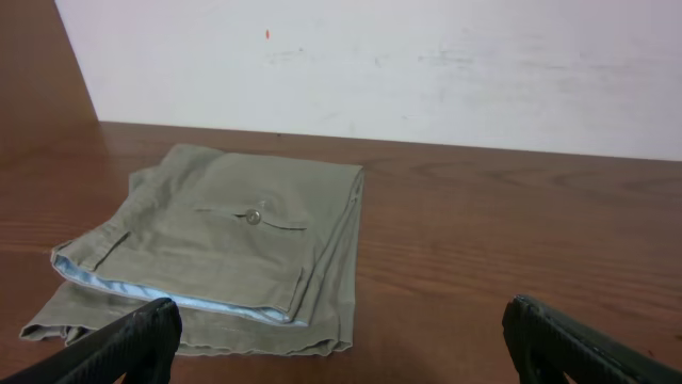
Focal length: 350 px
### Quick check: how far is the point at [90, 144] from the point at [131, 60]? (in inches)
6.1 in

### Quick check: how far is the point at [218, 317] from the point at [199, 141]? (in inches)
15.2 in

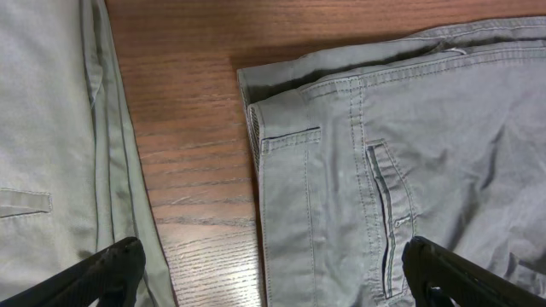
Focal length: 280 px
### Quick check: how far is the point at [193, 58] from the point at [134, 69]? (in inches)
1.7 in

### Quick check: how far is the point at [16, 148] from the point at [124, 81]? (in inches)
2.9 in

